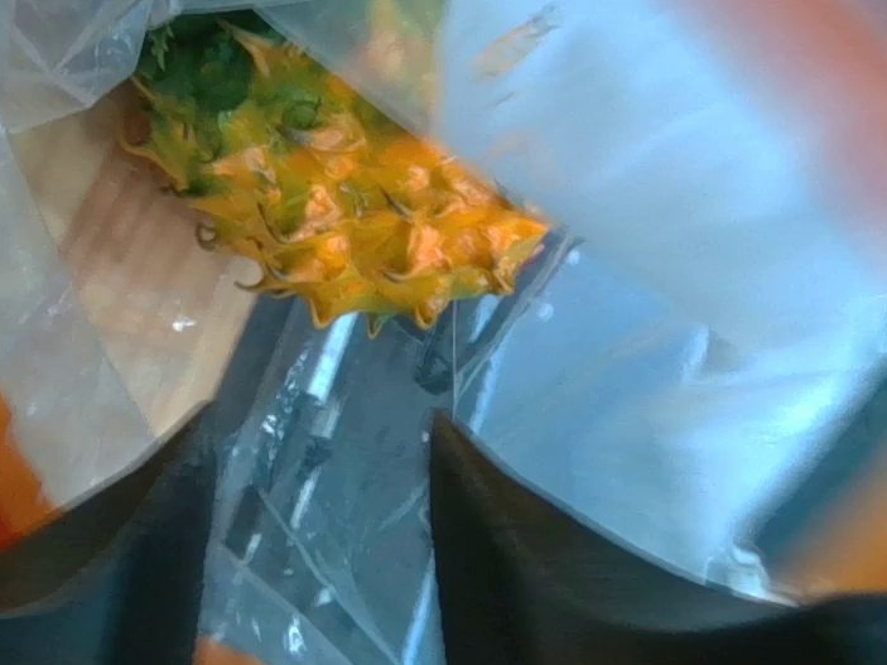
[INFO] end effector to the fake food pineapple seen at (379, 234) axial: 5.6 cm
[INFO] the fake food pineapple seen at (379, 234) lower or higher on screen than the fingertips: higher
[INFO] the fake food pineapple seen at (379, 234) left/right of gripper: right
